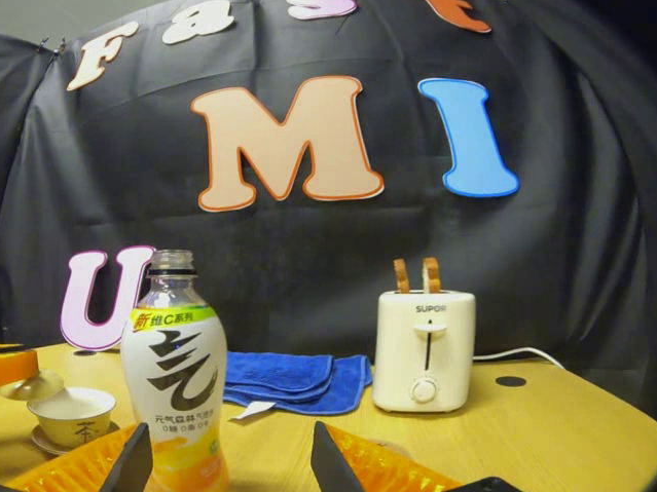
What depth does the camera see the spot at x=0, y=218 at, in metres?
about 0.734 metres
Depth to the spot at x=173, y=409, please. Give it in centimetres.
about 13.2 centimetres
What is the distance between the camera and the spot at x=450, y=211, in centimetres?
about 60.8 centimetres
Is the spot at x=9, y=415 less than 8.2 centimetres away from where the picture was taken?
nope
